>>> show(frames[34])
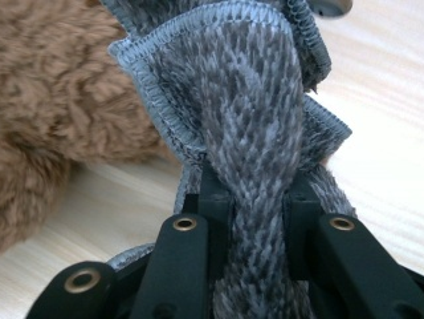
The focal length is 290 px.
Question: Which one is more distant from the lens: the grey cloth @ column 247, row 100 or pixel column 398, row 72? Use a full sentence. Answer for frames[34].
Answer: Out of the grey cloth @ column 247, row 100 and pixel column 398, row 72, the one further from the camera is pixel column 398, row 72.

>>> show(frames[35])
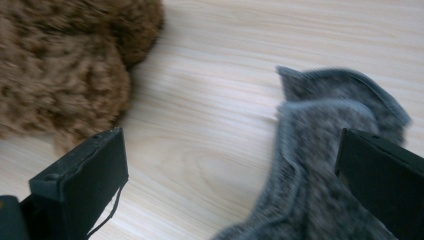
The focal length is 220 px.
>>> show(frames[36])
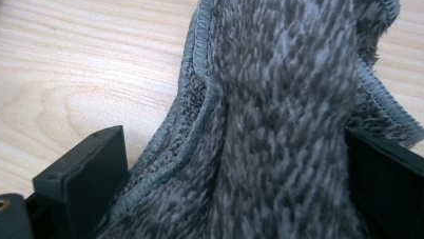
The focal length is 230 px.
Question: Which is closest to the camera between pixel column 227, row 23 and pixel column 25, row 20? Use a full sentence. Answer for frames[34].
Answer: Comparing pixel column 227, row 23 and pixel column 25, row 20, the smaller distance from the camera belongs to pixel column 227, row 23.

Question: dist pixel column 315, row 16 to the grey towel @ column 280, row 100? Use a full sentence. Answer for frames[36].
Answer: A straight line from pixel column 315, row 16 to the grey towel @ column 280, row 100 would be 0.024 m long.

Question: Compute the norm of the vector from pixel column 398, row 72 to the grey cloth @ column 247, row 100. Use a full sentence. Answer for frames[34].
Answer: From pixel column 398, row 72 to the grey cloth @ column 247, row 100 it is 0.231 m.

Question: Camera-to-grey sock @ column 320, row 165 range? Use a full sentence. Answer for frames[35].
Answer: The grey sock @ column 320, row 165 has a depth from the camera of 0.125 m.

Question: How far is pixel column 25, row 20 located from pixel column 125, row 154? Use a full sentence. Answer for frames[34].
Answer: The real-world distance between pixel column 25, row 20 and pixel column 125, row 154 is approximately 0.091 m.

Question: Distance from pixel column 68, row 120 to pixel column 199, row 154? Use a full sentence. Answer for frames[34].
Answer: Between pixel column 199, row 154 and pixel column 68, row 120, the distance is 0.101 m.

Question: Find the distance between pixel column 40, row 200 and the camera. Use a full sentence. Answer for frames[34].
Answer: The distance from the camera to pixel column 40, row 200 is 0.164 m.

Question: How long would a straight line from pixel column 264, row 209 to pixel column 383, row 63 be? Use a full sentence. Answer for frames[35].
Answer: Going straight from pixel column 264, row 209 to pixel column 383, row 63 covers 0.166 m.

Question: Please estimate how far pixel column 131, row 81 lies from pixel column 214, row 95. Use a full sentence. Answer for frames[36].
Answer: As the crow flies, pixel column 131, row 81 to pixel column 214, row 95 is 0.061 m.

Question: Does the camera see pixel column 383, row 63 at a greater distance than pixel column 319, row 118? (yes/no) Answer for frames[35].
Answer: Yes.

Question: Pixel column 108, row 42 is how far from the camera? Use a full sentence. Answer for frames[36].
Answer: Judging by eye, pixel column 108, row 42 is 0.132 m from the camera.

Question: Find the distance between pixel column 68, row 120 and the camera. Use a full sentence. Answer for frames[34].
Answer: The z-distance from the camera to pixel column 68, row 120 is 0.160 m.

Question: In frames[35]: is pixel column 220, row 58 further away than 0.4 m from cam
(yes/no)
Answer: No.

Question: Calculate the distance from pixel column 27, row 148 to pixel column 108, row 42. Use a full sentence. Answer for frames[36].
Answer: Measured in 3D, the distance from pixel column 27, row 148 to pixel column 108, row 42 is 0.069 m.

